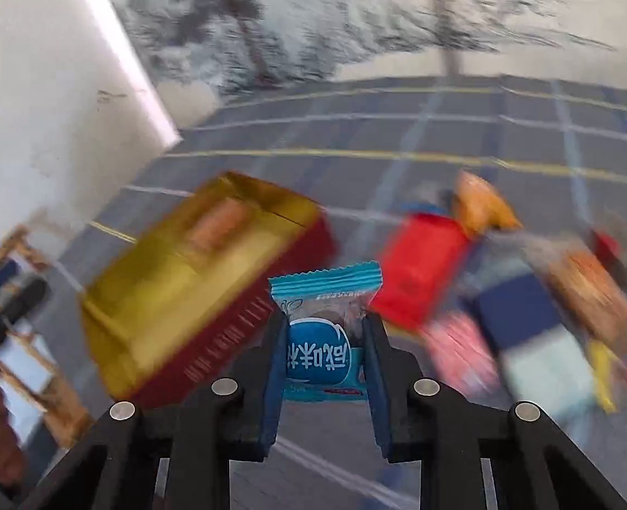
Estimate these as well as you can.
Looking at this photo, what's the depth of point x=398, y=255 in m? Roughly is fine. -> 0.26
So how much further back is point x=552, y=112 than point x=436, y=421, then in m? Roughly is fine. -> 0.29
Which sits closer to the camera, point x=208, y=57 or point x=349, y=36, in this frame? -> point x=349, y=36
At what distance from the camera does point x=183, y=67 appear in m? Roughly is fine. -> 0.91
